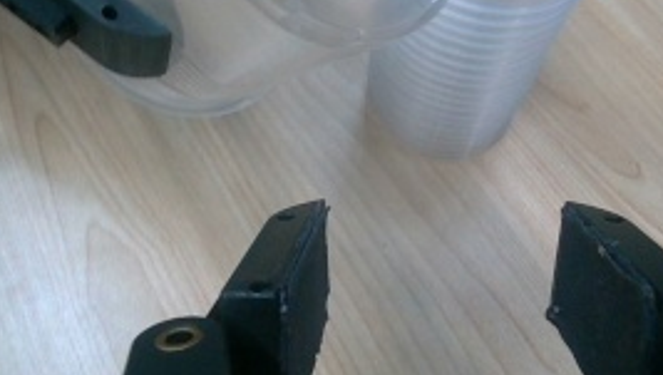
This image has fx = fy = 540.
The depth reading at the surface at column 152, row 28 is 0.120 meters.
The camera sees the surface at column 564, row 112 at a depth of 0.257 meters.
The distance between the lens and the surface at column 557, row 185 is 0.240 meters.
